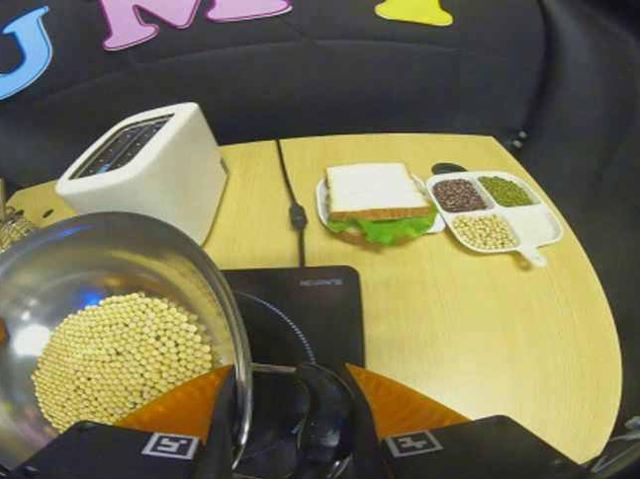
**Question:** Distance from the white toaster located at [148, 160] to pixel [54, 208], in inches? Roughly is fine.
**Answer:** About 17 inches.

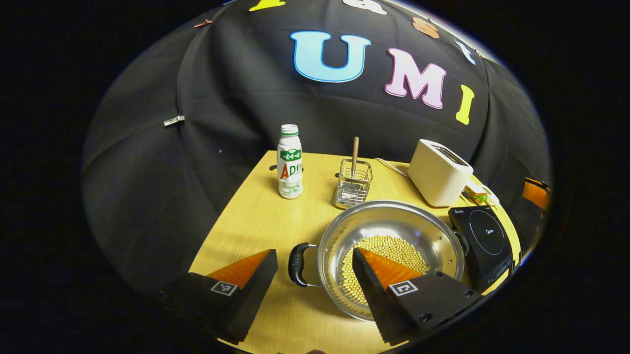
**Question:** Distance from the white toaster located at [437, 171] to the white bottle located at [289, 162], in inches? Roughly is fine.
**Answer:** About 16 inches.

